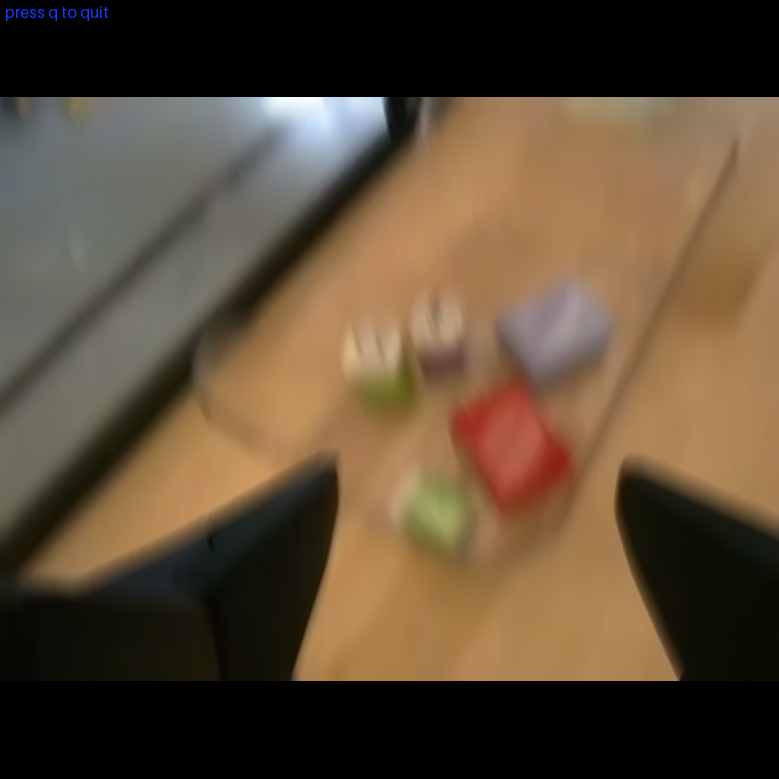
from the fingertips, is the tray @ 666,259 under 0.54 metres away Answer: yes
